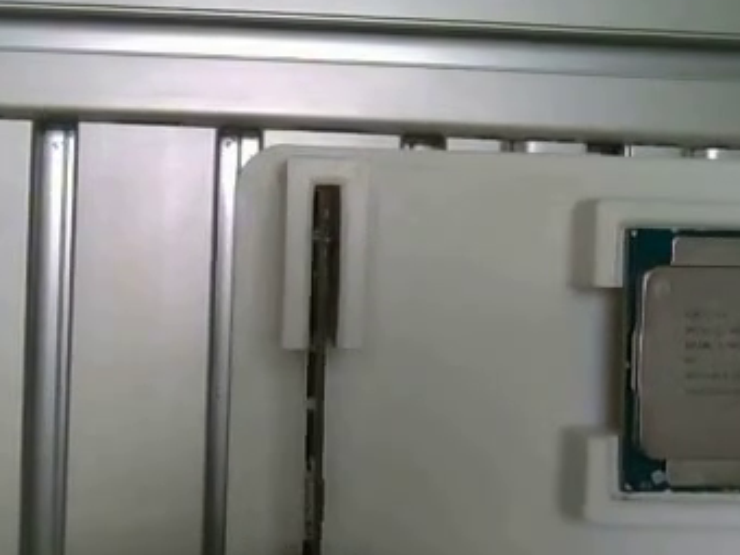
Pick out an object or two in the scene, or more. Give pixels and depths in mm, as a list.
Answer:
- square silver processor chip [736,371]: 176 mm
- white holder [471,460]: 182 mm
- ram [318,395]: 170 mm
- white clip [329,264]: 154 mm

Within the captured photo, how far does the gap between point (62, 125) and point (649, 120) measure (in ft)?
0.42

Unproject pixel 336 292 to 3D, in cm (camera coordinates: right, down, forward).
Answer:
(-0.6, 0.3, 15.5)

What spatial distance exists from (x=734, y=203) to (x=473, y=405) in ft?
0.22

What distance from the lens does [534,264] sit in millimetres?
184

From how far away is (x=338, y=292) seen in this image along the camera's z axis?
155 millimetres

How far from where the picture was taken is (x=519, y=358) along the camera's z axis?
0.18 m

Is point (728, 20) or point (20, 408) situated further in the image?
point (728, 20)

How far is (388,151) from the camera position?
7.10 inches

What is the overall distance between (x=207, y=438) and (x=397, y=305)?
49 mm

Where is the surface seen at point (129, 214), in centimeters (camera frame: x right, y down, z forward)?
(-5.1, -1.3, 17.9)

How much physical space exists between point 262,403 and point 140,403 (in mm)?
26

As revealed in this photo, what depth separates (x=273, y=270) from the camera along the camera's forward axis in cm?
17.8

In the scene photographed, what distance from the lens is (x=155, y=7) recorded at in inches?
7.04

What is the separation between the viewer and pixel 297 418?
0.588 feet

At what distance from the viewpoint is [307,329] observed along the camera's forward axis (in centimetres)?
15.5

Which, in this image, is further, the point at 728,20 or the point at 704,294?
the point at 728,20
